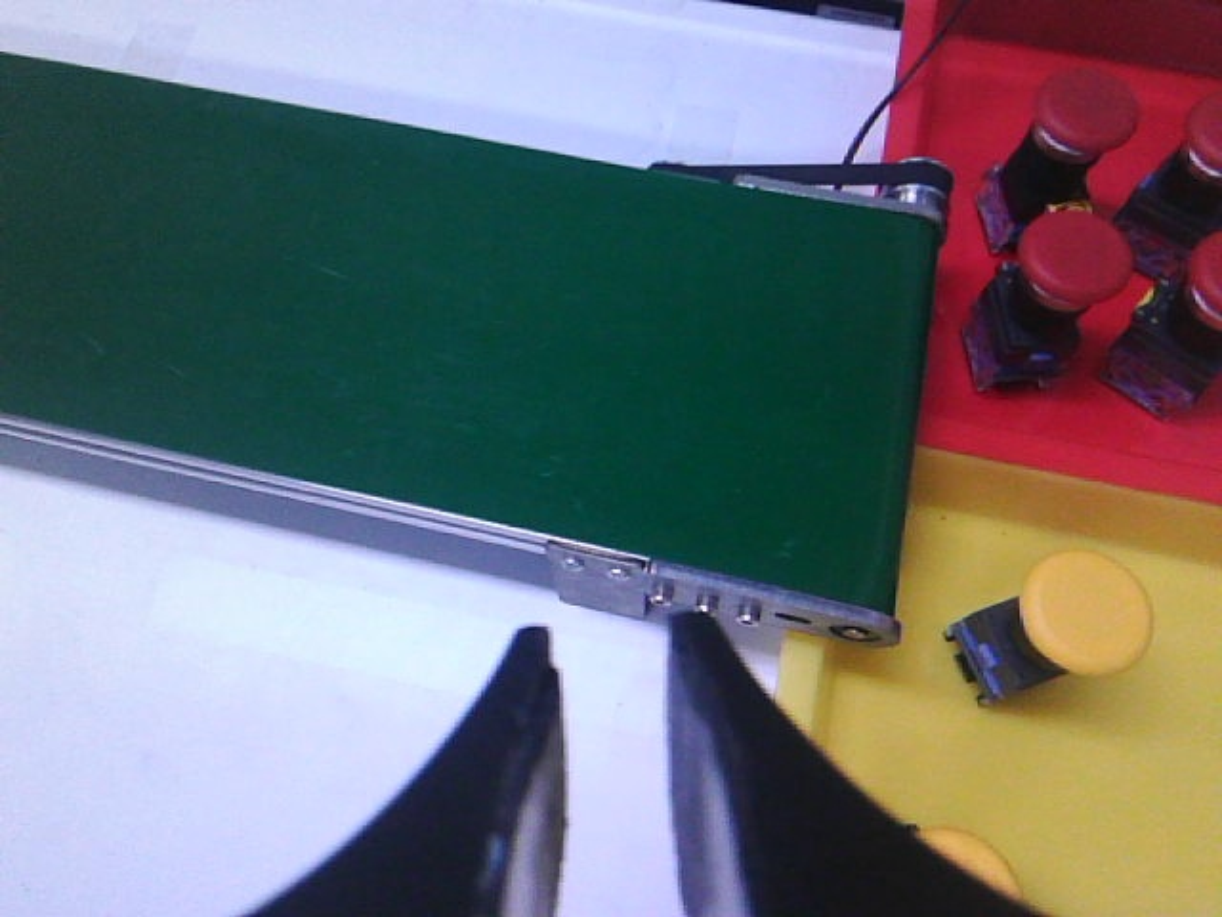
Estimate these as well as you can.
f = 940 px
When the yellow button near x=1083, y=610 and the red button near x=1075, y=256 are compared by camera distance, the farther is the red button.
